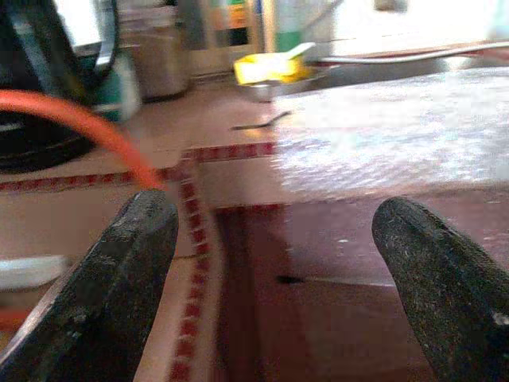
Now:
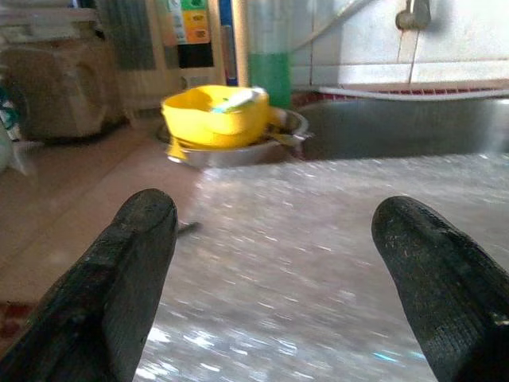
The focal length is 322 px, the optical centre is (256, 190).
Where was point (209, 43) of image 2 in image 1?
[246, 27]
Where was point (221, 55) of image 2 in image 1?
[255, 35]
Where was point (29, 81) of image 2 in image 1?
[141, 57]
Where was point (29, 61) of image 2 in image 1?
[143, 43]
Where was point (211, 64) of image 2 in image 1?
[248, 43]
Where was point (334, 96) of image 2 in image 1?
[332, 63]
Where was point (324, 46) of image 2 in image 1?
[321, 27]
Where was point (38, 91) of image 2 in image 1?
[147, 63]
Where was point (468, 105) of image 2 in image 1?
[429, 62]
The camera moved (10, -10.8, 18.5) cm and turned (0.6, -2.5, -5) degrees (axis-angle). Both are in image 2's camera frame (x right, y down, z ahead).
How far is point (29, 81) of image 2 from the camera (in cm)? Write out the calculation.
In image 1: (141, 57)
Lens distortion: small
With the camera's turn undone = (141, 57) rotated by (-0.6, 2.5, 5) degrees = (169, 54)
Parallax in x = 169 - 29 = 140 px
Pixels from centre = 169 - 256 = -87 px
Depth = (focal length × move right - pixels from centre × move ahead) / parallax = (322 × 10 - (-87) × 18.5) / 140 = (3220 - (-1609.5)) / 140 = 4829.5 / 140 = 34.5 cm
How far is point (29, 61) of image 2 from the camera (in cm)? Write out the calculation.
In image 1: (143, 43)
Lens distortion: small
With the camera's turn undone = (143, 43) rotated by (-0.6, 2.5, 5) degrees = (172, 40)
Parallax in x = 172 - 29 = 143 px
Pixels from centre = 172 - 256 = -84 px
Depth = (focal length × move right - pixels from centre × move ahead) / parallax = (322 × 10 - (-84) × 18.5) / 143 = (3220 - (-1554)) / 143 = 4774 / 143 = 33.4 cm
